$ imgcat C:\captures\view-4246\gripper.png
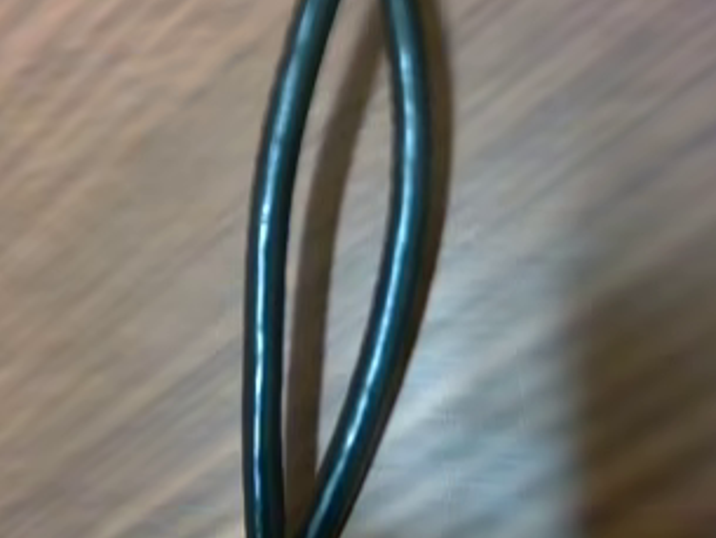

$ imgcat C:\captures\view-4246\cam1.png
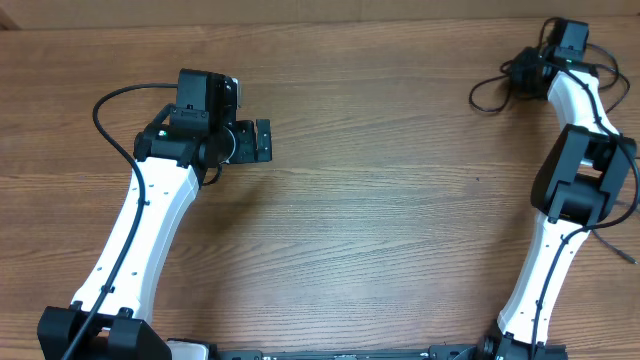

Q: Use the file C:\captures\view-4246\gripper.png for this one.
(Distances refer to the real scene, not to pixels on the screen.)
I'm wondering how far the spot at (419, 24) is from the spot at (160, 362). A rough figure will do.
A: 2 inches
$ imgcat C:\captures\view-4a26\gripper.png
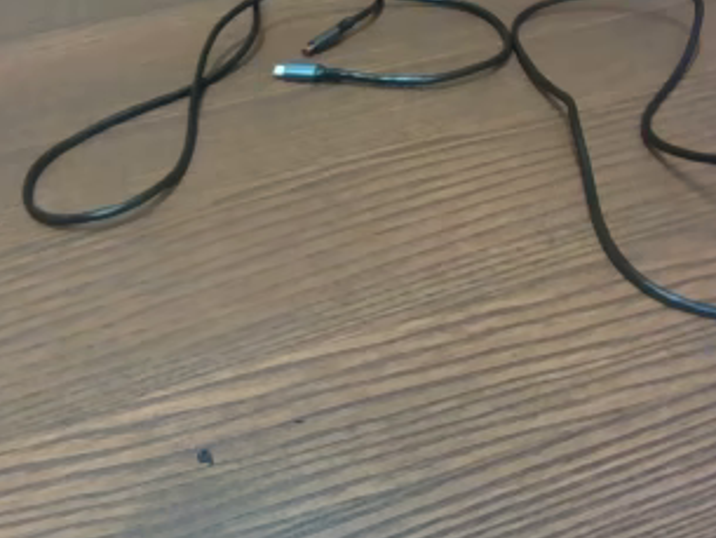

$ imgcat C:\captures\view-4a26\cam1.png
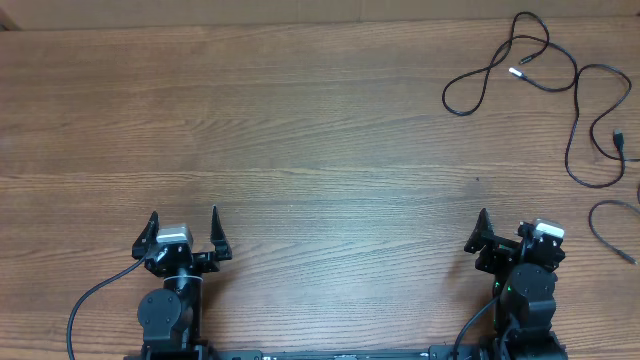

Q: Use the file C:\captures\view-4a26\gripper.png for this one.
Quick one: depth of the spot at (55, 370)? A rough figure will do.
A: 12 inches
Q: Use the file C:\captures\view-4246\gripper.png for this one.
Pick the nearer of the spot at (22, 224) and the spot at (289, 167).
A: The spot at (289, 167)
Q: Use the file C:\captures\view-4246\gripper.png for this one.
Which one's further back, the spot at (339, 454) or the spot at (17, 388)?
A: The spot at (17, 388)
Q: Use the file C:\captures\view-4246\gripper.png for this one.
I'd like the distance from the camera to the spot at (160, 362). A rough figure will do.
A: 4 inches
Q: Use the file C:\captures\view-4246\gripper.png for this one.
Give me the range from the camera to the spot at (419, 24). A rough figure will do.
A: 4 inches
